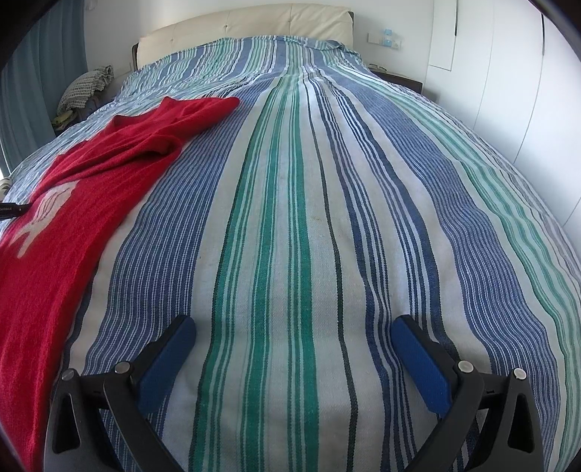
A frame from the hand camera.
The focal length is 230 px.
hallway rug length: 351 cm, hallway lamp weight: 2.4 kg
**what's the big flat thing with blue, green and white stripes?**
a striped bed cover

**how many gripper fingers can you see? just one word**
two

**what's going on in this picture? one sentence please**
a gripper with two blue-padded fingers is over a bed with a striped cover, and some red fabric is lying on the left side.

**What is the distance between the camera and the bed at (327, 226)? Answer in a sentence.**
The bed at (327, 226) appears at a camera distance of 4.8 inches.

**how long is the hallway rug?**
351 cm

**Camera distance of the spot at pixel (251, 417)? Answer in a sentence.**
The spot at pixel (251, 417) is at a depth of 2.4 inches.

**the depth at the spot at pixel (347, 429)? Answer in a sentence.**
The spot at pixel (347, 429) appears at a camera distance of 2.2 inches.

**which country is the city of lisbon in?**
portugal

